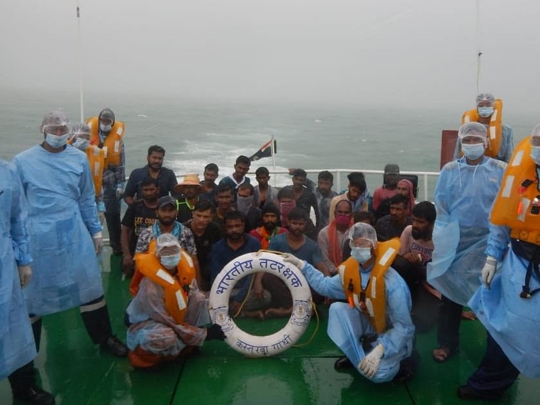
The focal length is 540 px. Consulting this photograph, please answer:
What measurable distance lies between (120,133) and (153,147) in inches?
20.2

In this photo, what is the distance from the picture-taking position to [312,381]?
300 cm

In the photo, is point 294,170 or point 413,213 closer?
point 413,213

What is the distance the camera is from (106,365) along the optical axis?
10.4 ft

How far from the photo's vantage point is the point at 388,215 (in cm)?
430

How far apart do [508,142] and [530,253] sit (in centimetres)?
208

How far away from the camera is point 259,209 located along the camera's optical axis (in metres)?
4.73

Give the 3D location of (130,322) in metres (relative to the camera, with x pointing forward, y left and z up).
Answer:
(3.11, 0.80, -0.69)

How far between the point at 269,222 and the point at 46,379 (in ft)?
6.10

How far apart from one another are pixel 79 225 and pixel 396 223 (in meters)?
2.23

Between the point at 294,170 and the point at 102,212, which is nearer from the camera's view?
the point at 102,212

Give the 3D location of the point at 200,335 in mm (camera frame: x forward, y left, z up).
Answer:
(3106, 397, -763)

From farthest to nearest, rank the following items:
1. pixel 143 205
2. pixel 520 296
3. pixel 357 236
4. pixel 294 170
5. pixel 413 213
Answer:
pixel 294 170
pixel 143 205
pixel 413 213
pixel 357 236
pixel 520 296

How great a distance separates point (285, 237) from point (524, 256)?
183 cm

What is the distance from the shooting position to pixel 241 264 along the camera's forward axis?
3.24 m

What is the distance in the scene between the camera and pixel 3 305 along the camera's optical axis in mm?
2381

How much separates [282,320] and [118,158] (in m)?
2.41

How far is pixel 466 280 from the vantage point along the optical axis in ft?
10.2

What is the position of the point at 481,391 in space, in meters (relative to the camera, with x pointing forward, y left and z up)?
(2.75, -1.09, -0.97)

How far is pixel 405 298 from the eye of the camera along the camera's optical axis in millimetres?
2806

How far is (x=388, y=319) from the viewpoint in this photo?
2907mm

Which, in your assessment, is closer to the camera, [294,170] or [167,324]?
[167,324]

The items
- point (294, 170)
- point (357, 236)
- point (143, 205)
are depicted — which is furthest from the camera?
point (294, 170)
